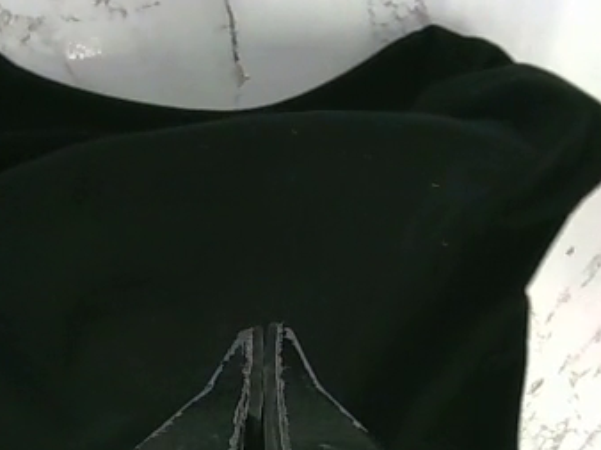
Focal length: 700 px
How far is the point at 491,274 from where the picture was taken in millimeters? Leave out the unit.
231

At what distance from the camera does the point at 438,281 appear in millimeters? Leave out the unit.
225

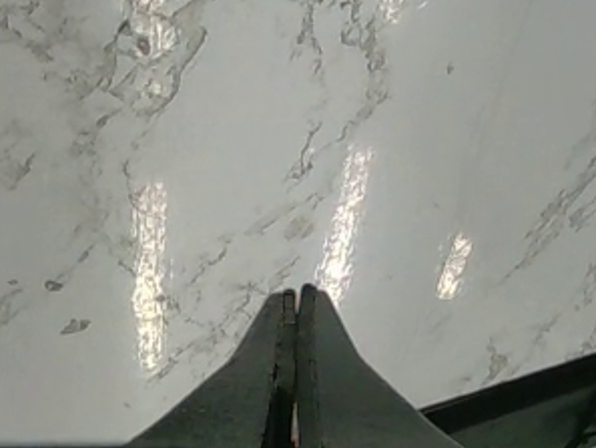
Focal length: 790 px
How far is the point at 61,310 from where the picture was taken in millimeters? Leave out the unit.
290

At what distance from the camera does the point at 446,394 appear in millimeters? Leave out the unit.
466

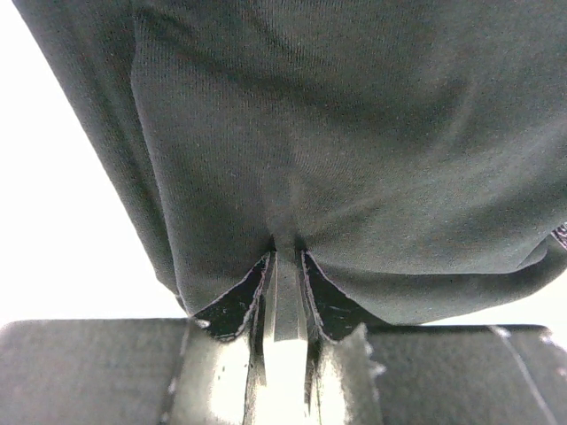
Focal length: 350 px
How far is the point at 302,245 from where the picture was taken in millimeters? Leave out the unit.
135

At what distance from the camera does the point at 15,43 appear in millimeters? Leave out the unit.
77

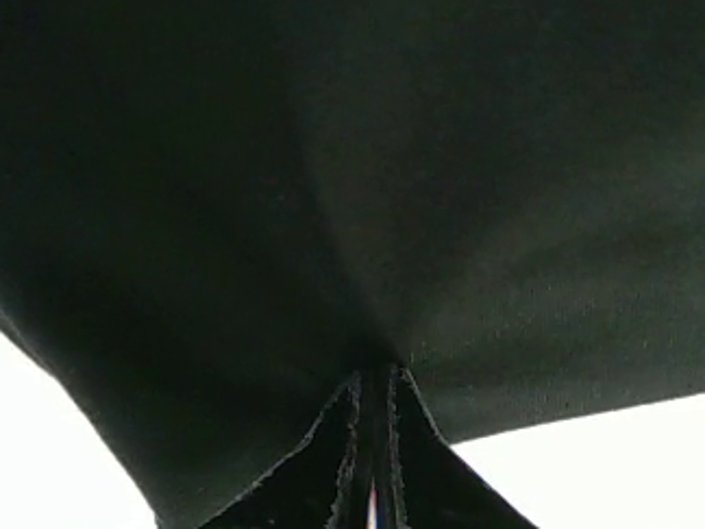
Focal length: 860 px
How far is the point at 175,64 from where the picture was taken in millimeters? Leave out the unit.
105

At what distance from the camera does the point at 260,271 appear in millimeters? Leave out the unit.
129

